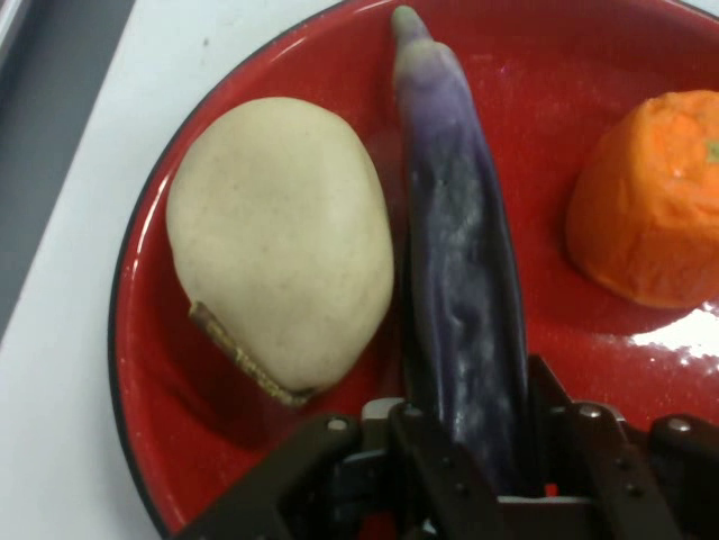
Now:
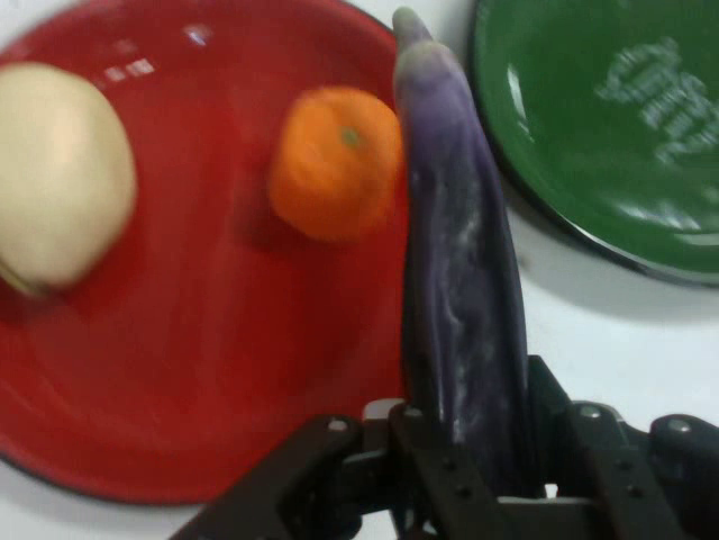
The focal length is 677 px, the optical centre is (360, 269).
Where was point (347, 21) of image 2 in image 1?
[656, 17]
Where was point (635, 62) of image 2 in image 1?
out of view
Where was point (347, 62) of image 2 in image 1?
[649, 71]
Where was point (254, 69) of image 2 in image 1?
[518, 94]
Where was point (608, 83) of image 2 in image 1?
out of view
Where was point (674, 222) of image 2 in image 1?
out of view
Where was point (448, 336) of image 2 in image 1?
moved
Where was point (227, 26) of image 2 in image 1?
[484, 44]
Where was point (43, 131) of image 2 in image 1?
[313, 177]
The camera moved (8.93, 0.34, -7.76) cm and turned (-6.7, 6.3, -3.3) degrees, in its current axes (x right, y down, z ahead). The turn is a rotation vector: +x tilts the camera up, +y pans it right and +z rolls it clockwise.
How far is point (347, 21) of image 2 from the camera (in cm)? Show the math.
Same point in image 1: (656, 17)
Lens distortion: small
Corrected for the turn = (656, 17) rotated by (6.7, -6.3, 3.3) degrees = (599, -49)
Shift in x = 599 - 347 = 252 px
Pixels from centre = 599 - 360 = 239 px
Depth = (focal length * move right - pixels from centre * move ahead) / shift = (677 * 8.93 - 239 * (-7.76)) / 252 = (6045.61 - (-1854.64)) / 252 = 7900.25 / 252 = 31.4 cm
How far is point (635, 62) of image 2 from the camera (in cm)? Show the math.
Same point in image 1: out of view, so can't triangulate
Depth by eye ≈ 34.2 cm
